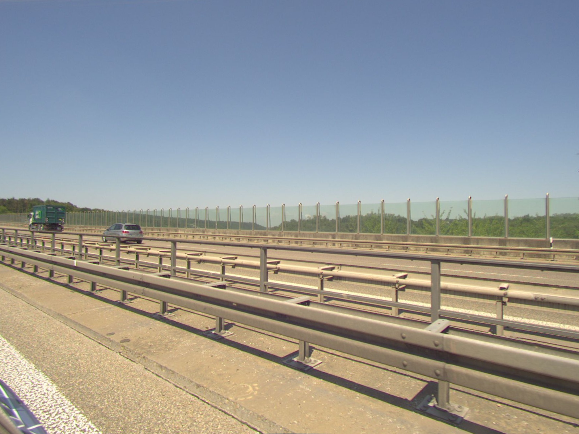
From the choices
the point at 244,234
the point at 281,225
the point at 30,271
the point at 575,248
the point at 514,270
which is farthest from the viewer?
the point at 244,234

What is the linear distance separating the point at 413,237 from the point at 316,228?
8.44 meters

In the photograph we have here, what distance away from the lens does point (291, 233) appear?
32.3 meters

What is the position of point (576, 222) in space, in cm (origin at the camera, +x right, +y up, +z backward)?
(1515, -28, -1900)

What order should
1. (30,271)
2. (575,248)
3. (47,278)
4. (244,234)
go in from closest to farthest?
1. (47,278)
2. (30,271)
3. (575,248)
4. (244,234)

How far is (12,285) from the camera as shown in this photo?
804 centimetres

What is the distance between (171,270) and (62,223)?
49460 mm

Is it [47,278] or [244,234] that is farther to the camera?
[244,234]

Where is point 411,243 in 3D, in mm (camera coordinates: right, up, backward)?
(8409, -1779, -24771)

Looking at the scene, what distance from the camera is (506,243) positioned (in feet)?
68.8

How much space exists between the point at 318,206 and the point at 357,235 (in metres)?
4.71

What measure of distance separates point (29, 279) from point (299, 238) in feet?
77.3

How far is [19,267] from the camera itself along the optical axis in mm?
10555

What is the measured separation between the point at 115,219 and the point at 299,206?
125ft

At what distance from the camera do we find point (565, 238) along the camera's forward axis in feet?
63.2

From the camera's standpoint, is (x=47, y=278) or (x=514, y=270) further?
(x=514, y=270)

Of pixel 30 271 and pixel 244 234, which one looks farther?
pixel 244 234

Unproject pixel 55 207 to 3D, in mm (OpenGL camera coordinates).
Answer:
(-32637, 1304, -50452)

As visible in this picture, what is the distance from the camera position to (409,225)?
82.9 ft

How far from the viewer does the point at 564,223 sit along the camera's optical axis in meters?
19.3

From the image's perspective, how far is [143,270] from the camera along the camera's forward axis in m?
10.6

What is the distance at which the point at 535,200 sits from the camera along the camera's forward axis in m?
20.2

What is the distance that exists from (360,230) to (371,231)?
5.09 metres
